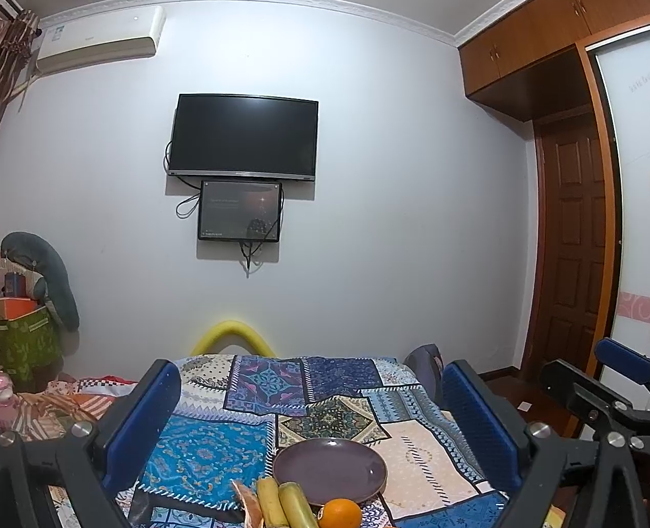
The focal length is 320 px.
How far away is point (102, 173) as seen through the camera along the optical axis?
50.63 inches

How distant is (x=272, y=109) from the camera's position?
4.683ft

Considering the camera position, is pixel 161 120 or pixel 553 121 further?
pixel 553 121

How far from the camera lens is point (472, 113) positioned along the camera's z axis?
1829 mm

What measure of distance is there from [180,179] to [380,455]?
1.45m

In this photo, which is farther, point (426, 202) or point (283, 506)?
point (426, 202)

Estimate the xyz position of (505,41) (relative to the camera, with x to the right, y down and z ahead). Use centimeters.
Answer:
(110.9, -135.3, 132.0)

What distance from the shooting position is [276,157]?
1453 millimetres

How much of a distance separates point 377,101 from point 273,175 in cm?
78.1

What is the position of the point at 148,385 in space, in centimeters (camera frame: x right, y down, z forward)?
(-6.0, 4.1, 9.0)

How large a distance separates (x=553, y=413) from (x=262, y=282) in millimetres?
1997

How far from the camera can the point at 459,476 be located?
0.44 meters

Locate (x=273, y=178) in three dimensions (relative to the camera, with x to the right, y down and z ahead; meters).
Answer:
(-0.247, -0.414, 1.474)

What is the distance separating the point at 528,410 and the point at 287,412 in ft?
5.83

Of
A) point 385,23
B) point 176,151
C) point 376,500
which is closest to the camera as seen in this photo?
point 376,500

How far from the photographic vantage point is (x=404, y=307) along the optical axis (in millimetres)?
1778

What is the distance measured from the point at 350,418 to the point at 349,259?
107.6 cm

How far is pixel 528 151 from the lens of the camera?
6.463 feet

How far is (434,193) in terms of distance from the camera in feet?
5.82

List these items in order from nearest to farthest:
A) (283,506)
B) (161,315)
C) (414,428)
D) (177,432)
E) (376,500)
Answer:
(283,506), (376,500), (177,432), (414,428), (161,315)

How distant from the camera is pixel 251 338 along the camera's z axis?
1536 millimetres

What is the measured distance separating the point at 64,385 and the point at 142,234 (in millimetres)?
840

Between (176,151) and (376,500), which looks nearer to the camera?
(376,500)
